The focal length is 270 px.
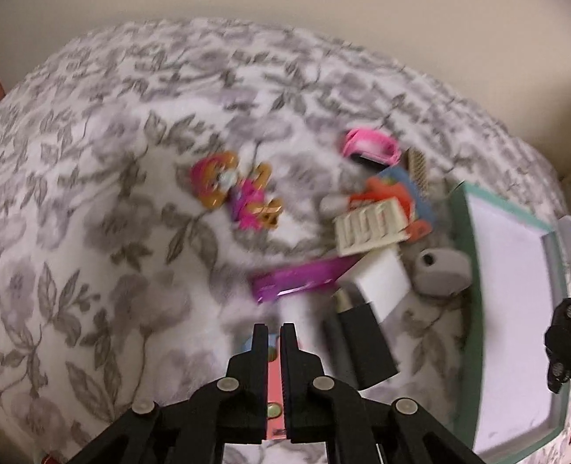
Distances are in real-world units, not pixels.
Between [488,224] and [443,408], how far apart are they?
21.2cm

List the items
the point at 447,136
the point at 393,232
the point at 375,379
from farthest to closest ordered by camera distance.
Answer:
the point at 447,136 → the point at 393,232 → the point at 375,379

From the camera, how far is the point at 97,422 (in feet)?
0.404

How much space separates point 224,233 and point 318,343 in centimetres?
10.9

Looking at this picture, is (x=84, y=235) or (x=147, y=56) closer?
(x=84, y=235)

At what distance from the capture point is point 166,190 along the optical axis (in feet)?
0.709

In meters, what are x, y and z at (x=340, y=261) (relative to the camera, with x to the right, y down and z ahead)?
(0.041, 0.022, 0.198)

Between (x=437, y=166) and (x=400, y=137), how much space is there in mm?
57

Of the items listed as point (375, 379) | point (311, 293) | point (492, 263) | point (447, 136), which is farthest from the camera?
point (447, 136)

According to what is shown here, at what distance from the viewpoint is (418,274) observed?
18.8 centimetres

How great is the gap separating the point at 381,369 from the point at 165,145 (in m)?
0.262

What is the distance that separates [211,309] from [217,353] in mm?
31

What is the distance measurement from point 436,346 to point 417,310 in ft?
0.123

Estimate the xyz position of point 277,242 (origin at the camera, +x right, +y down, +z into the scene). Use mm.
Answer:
(-6, 8, 208)

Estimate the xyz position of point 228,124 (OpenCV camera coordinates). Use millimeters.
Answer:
(-57, -112, 260)

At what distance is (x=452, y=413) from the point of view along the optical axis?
161mm

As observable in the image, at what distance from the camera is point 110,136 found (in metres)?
0.238

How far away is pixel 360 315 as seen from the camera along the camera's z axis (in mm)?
154

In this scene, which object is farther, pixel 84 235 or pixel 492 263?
pixel 492 263

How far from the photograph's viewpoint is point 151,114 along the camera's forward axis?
0.838 ft

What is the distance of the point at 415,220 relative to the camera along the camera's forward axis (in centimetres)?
20.9

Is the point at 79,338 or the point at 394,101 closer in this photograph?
the point at 79,338

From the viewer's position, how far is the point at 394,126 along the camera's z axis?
0.298 m
